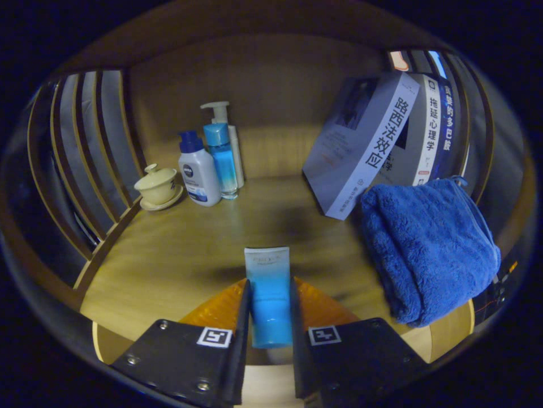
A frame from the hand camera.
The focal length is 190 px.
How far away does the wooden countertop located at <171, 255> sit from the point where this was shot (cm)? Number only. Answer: 19.8
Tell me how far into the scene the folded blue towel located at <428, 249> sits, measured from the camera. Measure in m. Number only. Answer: 0.103
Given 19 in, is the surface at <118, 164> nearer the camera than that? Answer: yep
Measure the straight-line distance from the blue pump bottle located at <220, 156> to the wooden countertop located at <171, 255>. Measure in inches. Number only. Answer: 6.7
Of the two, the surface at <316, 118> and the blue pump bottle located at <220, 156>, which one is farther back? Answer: surface at <316, 118>
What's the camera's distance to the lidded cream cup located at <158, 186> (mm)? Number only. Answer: 254
